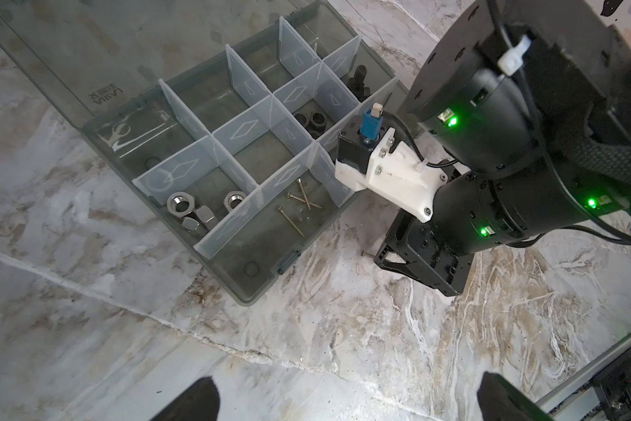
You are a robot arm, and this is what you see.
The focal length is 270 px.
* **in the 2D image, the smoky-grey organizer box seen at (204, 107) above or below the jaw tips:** Above
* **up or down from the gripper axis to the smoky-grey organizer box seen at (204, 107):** Up
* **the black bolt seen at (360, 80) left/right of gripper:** Right
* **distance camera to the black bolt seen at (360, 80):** 34.7 centimetres
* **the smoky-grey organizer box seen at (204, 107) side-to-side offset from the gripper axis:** Left by 16.2 centimetres
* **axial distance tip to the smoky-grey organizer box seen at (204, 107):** 27.5 centimetres
